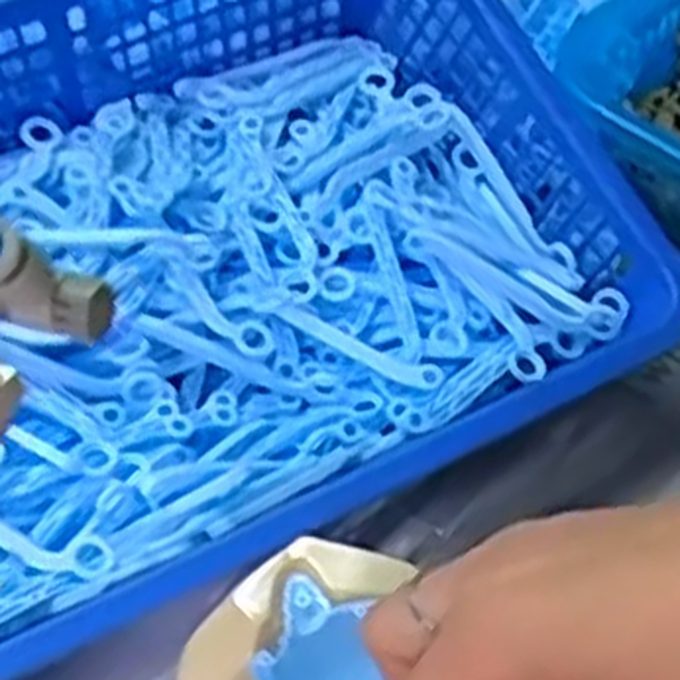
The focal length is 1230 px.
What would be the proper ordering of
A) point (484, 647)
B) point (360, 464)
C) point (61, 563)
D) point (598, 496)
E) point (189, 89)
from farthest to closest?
point (189, 89)
point (598, 496)
point (360, 464)
point (61, 563)
point (484, 647)

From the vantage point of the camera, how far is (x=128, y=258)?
0.419m

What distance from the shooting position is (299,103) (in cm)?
48.3

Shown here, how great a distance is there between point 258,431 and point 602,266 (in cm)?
13.6

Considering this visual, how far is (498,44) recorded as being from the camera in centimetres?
45.8

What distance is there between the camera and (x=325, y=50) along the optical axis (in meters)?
0.500

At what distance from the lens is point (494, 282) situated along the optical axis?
431 mm

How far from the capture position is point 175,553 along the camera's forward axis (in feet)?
1.175

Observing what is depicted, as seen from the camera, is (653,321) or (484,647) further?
(653,321)

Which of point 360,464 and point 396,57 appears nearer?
point 360,464

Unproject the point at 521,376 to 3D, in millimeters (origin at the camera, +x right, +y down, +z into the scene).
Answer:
(62, 13, 417)

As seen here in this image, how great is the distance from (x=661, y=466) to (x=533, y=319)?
0.072 metres

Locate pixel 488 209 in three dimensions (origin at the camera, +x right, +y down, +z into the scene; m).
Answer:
(0.055, -0.048, 0.463)

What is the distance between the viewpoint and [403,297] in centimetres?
43.8

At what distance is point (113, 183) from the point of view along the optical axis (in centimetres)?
43.6

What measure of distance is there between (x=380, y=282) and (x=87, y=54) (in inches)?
5.36

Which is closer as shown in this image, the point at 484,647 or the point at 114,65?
the point at 484,647

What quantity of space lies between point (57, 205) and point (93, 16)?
0.072 meters

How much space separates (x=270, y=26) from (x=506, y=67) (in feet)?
0.323

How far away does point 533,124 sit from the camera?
450mm

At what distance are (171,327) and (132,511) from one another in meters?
0.070

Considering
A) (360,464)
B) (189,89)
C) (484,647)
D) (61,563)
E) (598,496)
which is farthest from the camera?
(189,89)

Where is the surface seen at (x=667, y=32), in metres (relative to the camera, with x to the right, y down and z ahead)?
(0.142, -0.132, 0.545)
